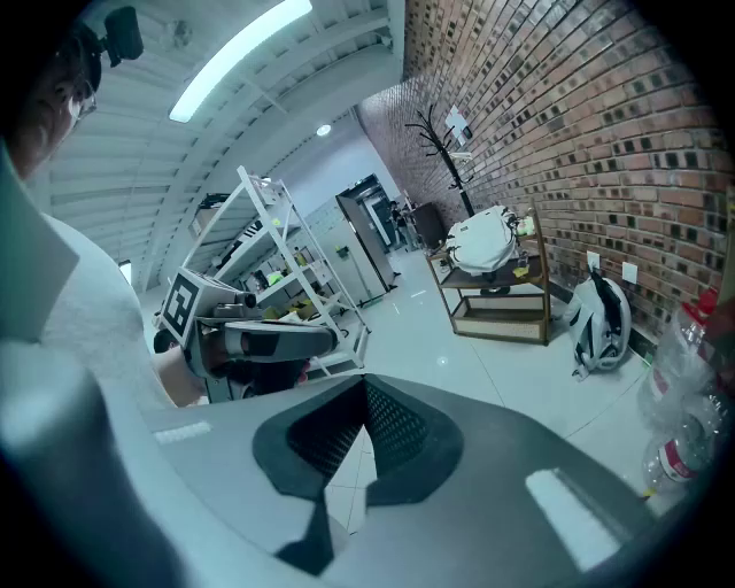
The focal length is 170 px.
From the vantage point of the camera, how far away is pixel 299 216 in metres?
1.67

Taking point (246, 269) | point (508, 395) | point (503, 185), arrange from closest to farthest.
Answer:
point (508, 395) → point (503, 185) → point (246, 269)

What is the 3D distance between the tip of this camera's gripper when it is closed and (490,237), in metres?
0.91

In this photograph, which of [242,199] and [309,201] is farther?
[309,201]

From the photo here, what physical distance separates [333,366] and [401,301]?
129.5 centimetres

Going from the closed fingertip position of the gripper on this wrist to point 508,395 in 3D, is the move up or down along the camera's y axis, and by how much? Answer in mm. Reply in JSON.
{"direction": "down", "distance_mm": 477}

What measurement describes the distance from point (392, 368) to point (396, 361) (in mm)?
80

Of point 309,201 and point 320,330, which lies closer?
point 320,330

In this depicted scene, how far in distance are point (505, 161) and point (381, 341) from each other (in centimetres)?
192.1

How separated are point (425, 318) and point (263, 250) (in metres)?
1.93

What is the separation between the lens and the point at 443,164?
1.82m

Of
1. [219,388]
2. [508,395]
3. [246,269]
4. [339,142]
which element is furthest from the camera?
[339,142]

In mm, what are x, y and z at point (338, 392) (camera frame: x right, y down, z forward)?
(-15, 54, 86)

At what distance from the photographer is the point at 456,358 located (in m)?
1.08

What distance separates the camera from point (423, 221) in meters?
3.23

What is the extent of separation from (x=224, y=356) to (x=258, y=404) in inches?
4.99

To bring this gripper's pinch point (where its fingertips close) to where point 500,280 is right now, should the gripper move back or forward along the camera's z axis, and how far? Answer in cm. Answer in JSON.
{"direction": "forward", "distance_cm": 64.6}

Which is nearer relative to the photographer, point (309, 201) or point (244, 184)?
point (244, 184)

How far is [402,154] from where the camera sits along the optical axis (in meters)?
3.12

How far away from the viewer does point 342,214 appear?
2.58 meters

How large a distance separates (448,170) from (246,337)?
8.463 feet

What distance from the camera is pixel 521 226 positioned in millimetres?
636

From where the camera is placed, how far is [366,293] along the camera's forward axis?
3.02 m

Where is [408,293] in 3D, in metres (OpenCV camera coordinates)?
(0.628, 0.003, 2.575)

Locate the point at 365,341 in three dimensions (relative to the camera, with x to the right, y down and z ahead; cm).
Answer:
(-1.2, 54.3, 189.5)

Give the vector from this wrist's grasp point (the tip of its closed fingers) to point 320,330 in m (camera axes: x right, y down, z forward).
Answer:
(-0.037, -0.018, 0.053)

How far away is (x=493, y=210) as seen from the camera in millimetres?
816
